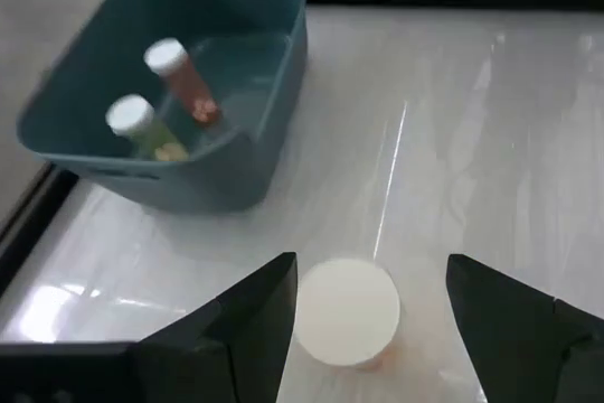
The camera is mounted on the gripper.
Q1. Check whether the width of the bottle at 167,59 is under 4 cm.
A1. yes

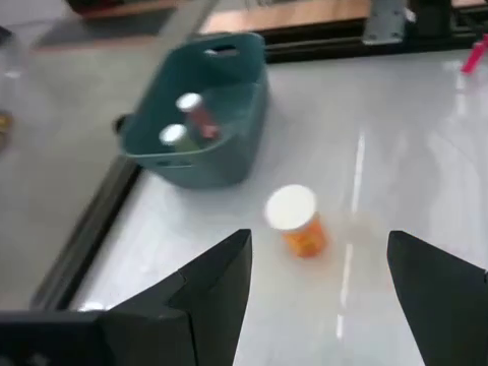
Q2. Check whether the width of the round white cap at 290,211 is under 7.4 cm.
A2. yes

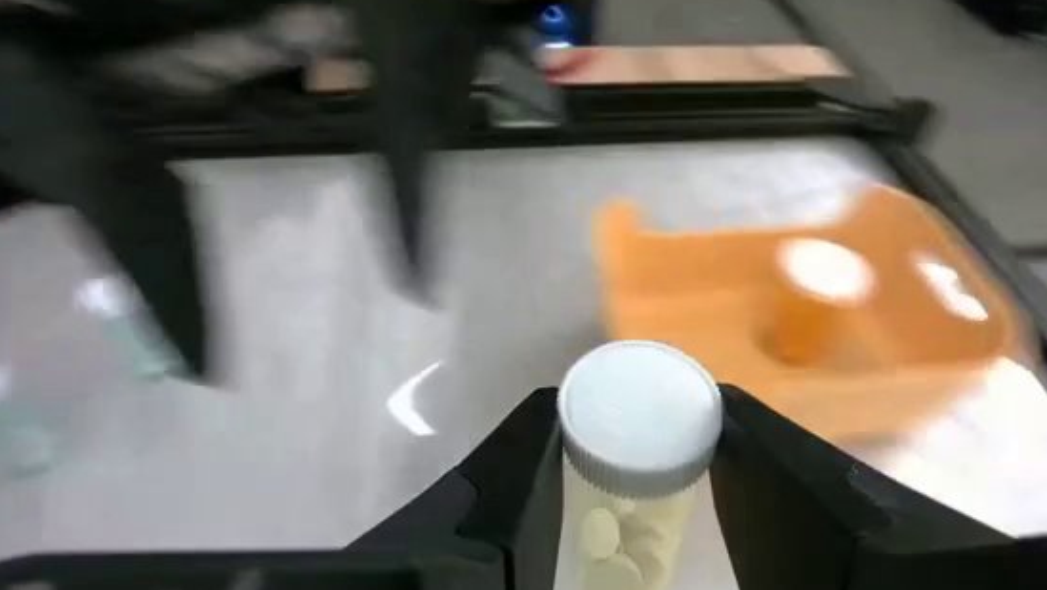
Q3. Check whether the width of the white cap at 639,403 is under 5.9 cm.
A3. yes

